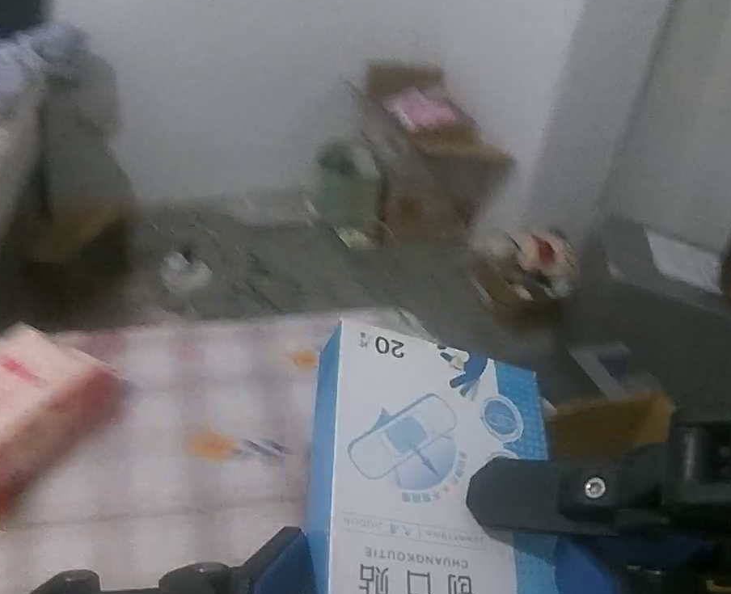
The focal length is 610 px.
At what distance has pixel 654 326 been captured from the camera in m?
1.018

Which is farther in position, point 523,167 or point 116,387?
point 523,167

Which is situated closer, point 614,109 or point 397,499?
point 397,499

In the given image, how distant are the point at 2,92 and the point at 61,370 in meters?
0.983

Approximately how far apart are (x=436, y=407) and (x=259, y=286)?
1424 mm

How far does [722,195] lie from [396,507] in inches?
58.52

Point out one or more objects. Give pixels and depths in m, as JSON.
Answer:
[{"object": "checked sheet", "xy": [170, 414], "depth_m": 0.499}]

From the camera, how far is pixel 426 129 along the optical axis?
1646 millimetres

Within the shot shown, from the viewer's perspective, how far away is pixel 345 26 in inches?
69.05

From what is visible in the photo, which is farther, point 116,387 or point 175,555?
point 116,387

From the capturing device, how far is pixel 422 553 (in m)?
0.132

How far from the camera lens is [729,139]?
4.142ft

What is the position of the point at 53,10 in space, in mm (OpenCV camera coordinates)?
(-910, -855, 1438)

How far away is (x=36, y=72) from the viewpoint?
49.59 inches

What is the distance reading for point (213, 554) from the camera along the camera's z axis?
1.275 feet

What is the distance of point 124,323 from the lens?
52.95 inches

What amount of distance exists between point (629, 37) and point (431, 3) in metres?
0.656

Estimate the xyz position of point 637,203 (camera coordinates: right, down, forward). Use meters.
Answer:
(0.755, -0.287, 1.577)
